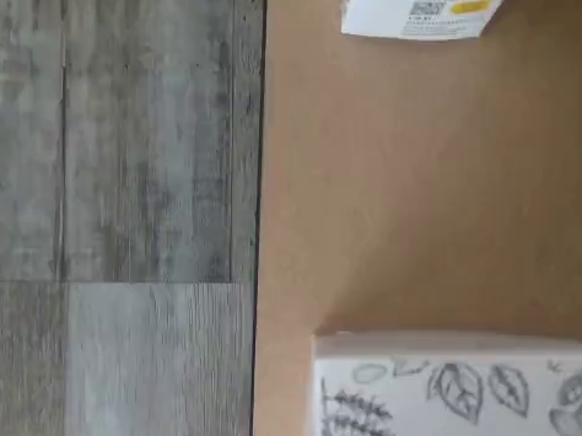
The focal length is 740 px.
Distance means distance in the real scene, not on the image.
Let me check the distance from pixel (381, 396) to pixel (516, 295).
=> That's roughly 7.8 inches.
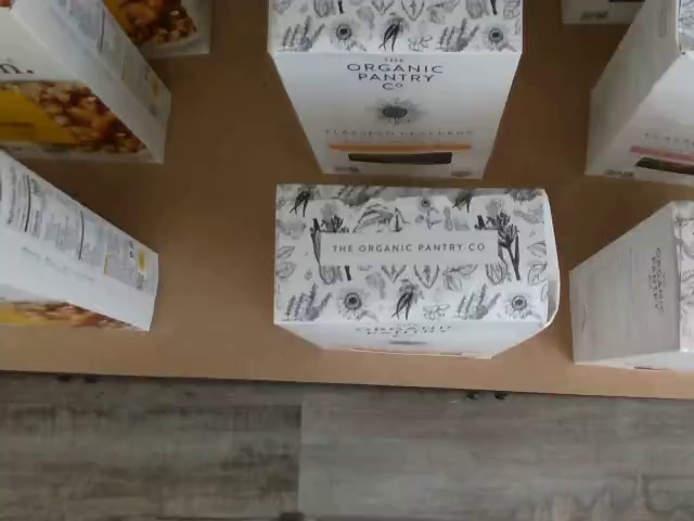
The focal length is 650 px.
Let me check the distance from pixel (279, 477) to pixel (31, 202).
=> That's roughly 11.7 inches.
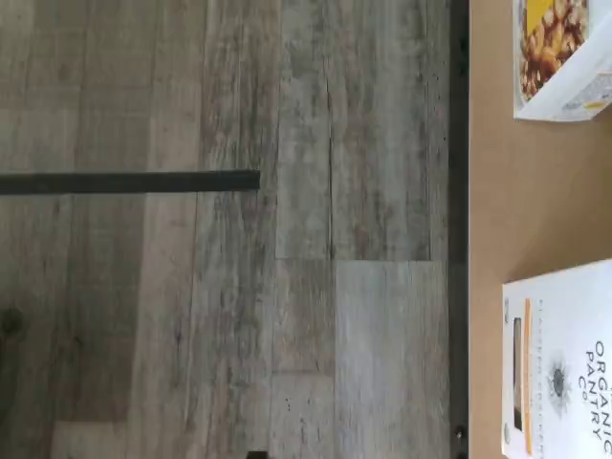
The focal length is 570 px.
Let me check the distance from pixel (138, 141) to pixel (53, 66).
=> That's roughly 4.3 inches.
